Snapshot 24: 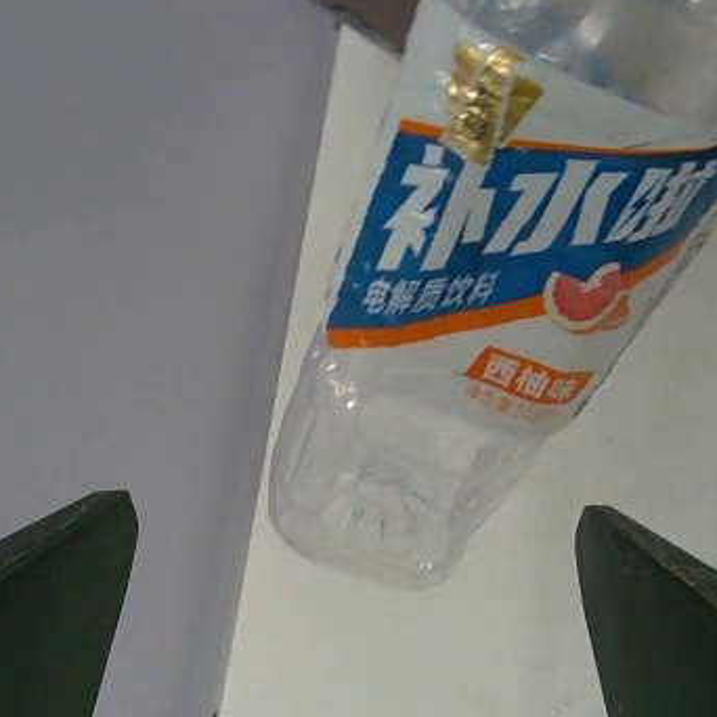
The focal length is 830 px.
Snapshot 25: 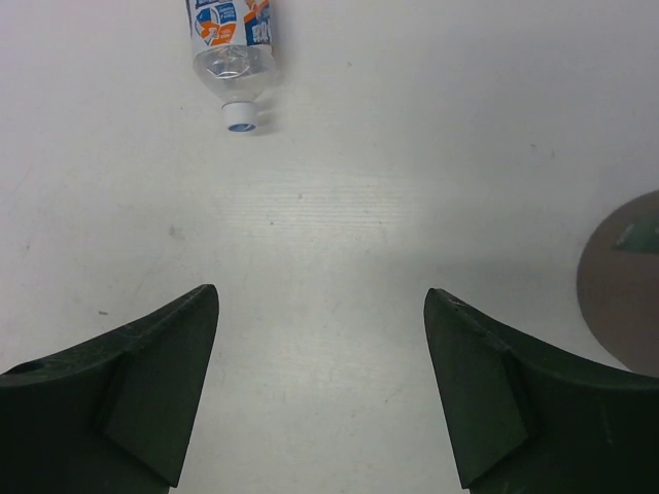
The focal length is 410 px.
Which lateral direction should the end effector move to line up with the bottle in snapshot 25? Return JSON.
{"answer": "left"}

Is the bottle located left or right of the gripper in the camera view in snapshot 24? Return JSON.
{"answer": "right"}

